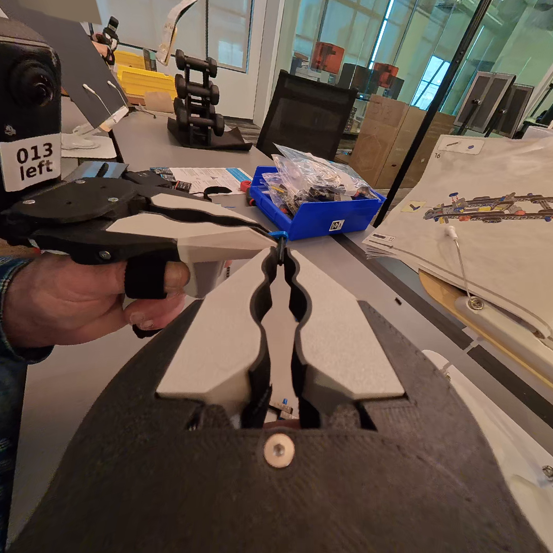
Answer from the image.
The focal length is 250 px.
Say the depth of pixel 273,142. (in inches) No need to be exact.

It's 57 in away.

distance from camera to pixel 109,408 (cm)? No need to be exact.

Maybe 6 cm.

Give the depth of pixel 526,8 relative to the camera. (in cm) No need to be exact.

About 326 cm from the camera.

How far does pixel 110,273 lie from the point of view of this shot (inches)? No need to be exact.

Estimated at 6 in.

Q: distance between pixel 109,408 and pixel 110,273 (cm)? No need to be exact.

Just about 12 cm.

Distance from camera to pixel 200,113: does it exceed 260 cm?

No

